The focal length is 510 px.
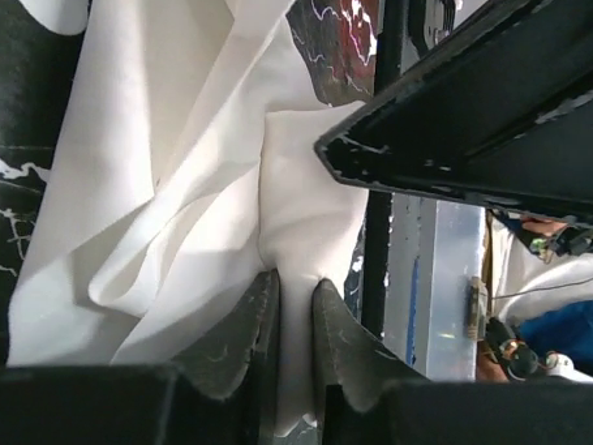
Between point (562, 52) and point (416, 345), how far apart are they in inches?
10.87

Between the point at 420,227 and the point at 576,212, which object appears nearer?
the point at 576,212

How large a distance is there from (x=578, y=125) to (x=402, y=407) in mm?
95

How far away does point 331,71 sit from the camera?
0.20 m

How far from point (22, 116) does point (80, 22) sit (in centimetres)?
2.1

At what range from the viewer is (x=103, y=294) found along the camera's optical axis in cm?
9.1

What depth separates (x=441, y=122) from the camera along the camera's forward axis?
4.63 inches

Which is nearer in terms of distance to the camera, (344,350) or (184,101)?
(344,350)

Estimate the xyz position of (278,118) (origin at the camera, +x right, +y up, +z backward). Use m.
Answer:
(-0.005, 0.029, -0.142)

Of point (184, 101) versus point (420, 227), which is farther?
point (420, 227)

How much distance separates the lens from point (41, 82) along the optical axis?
0.08 meters

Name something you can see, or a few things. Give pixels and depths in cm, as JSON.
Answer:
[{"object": "white cloth", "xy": [184, 166], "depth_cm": 11.1}]

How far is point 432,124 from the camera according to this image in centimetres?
11.8

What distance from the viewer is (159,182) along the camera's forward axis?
0.11m

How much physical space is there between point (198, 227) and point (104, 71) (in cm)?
4.1

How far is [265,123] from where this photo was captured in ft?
0.47

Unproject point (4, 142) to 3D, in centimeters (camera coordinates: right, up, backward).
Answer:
(-4.5, 1.2, -7.8)

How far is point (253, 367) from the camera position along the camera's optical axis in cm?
9.1
